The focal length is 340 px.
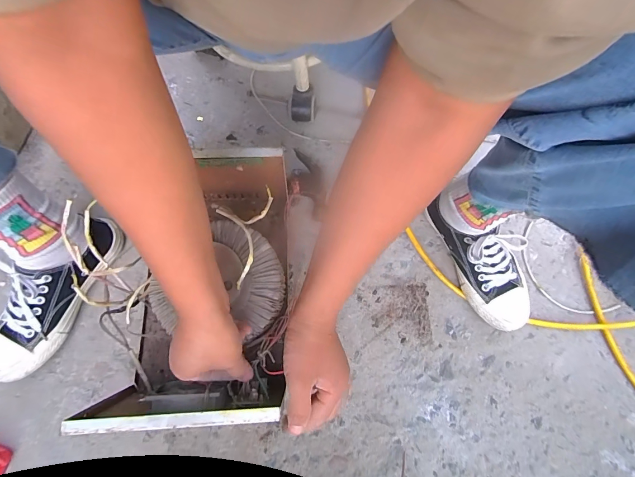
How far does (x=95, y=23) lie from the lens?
190 mm

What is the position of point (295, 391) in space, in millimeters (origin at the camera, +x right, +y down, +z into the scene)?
(-21, 144, 317)

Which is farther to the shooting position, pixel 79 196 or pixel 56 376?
pixel 79 196

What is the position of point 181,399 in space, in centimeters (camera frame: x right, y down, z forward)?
(-14.6, 17.3, 36.2)

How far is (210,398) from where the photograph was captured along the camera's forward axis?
362 mm

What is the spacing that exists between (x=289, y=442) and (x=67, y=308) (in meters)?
0.371

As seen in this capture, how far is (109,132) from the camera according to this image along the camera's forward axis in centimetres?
21.2

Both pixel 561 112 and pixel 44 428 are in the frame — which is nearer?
pixel 561 112

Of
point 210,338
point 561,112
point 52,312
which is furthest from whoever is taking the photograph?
point 52,312

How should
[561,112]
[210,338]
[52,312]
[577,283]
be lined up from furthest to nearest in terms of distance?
[577,283] > [52,312] > [210,338] > [561,112]

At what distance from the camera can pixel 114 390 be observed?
1.618 ft

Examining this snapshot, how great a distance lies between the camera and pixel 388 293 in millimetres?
545

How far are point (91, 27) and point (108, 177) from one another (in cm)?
8.6

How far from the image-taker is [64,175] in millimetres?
581

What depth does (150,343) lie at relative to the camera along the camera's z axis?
0.502m

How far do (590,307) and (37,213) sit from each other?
80.4cm

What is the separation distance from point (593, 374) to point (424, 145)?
51.9 cm

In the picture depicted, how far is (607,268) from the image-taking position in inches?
11.72

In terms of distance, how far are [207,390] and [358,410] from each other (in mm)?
237

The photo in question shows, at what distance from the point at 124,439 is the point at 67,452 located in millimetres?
82

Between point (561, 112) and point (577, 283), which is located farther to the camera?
point (577, 283)

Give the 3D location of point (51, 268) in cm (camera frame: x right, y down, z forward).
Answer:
(-35.9, 4.0, 45.4)

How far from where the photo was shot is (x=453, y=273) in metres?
0.547
